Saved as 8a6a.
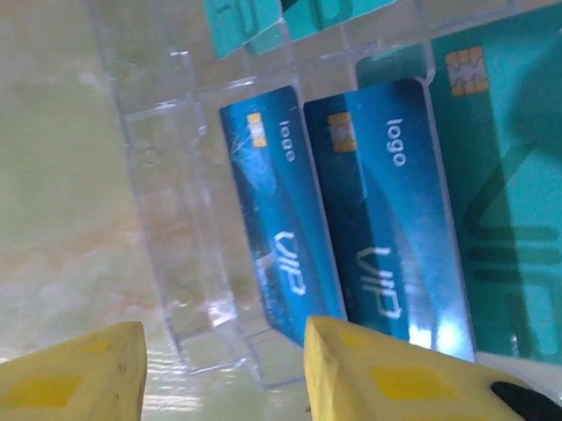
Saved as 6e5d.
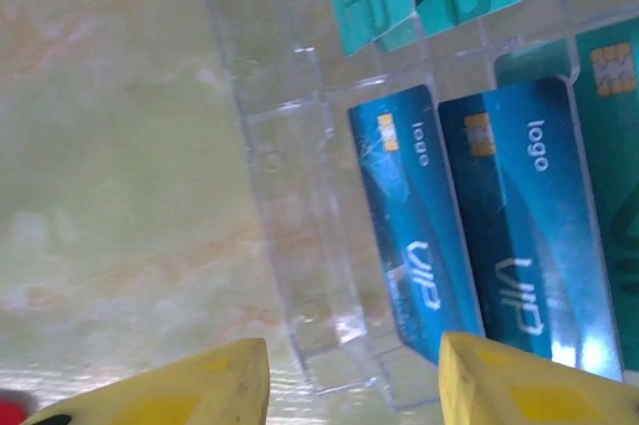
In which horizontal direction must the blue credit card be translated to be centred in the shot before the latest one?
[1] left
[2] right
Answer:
[1] left
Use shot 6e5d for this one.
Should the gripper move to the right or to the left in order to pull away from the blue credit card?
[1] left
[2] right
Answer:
[1] left
